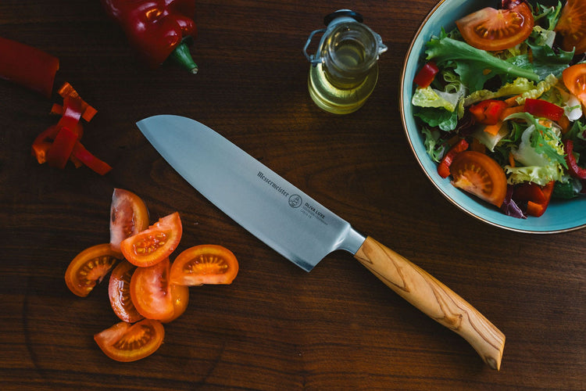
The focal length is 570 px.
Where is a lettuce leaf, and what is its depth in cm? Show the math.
Pixel: (473, 62)
Edge pixels: (427, 48), (538, 80)
Apparent size = √((538 − 427)² + (80 − 48)²) = 116 px
Physical size ≈ 7.6 cm
Distance = focal length × physical size ÷ apparent size = 570 × 7.6 ÷ 116 = 37.3 cm
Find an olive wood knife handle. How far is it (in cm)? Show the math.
Pixel: (434, 299)
Edge pixels: (362, 245), (501, 350)
Apparent size = √((501 − 362)² + (350 − 245)²) = 174 px
Physical size ≈ 12.6 cm
Distance = focal length × physical size ÷ apparent size = 570 × 12.6 ÷ 174 = 41.3 cm
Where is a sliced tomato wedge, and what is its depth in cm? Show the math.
Pixel: (130, 340)
Edge pixels: (98, 346), (164, 334)
Apparent size = √((164 − 98)² + (346 − 334)²) = 67 px
Physical size ≈ 4.9 cm
Distance = focal length × physical size ÷ apparent size = 570 × 4.9 ÷ 67 = 41.7 cm
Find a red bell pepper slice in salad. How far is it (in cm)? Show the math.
Pixel: (544, 109)
Edge pixels: (525, 103), (562, 114)
Apparent size = √((562 − 525)² + (114 − 103)²) = 39 px
Physical size ≈ 2.5 cm
Distance = focal length × physical size ÷ apparent size = 570 × 2.5 ÷ 39 = 36.5 cm
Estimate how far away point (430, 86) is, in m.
0.389
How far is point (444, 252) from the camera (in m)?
0.436
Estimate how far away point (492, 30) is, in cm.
37.6
